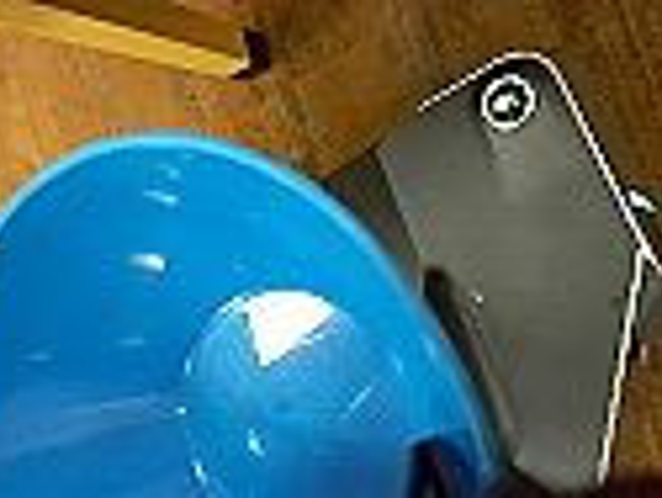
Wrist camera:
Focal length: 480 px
Measured from the camera, the blue bowl seen at (203, 341) is 0.198 m away.
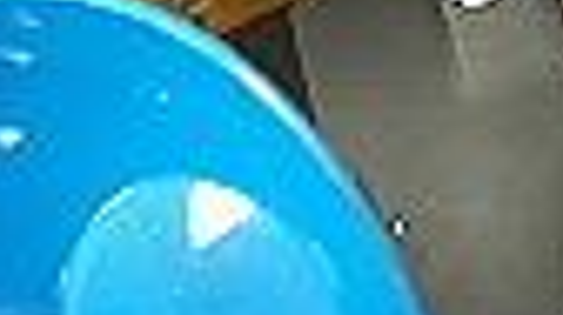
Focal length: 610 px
Measured from the camera, the blue bowl seen at (56, 231) is 0.190 m away.
